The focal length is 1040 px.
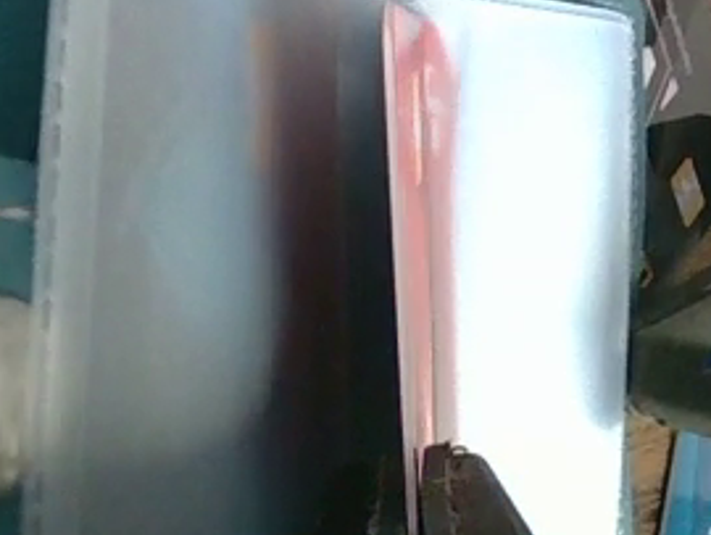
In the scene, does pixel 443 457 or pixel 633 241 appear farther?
pixel 633 241

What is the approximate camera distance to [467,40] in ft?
0.404

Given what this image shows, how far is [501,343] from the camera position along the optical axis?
12.8 cm

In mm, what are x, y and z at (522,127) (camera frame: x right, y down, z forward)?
(21, -18, 128)

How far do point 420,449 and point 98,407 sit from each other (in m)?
0.036

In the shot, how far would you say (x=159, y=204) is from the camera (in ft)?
0.254

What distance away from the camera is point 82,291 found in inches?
2.75

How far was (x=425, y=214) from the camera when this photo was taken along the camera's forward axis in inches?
4.14

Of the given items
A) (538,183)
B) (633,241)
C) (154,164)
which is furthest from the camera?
(633,241)

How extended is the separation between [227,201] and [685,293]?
0.104 metres

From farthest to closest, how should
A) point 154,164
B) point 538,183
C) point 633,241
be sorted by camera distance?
point 633,241, point 538,183, point 154,164

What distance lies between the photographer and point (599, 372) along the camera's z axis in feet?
0.471

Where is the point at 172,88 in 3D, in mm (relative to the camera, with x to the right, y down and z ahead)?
(-14, -14, 78)

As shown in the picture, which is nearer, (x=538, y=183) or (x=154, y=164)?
(x=154, y=164)

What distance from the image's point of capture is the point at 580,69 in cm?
13.6

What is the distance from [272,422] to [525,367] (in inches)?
1.86

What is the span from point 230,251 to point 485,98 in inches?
1.97

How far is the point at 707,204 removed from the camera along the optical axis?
7.56 inches

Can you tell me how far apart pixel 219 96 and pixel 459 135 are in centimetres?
4.4

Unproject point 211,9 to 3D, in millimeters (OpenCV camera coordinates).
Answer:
(-12, -21, 82)

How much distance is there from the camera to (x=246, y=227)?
8.9 cm
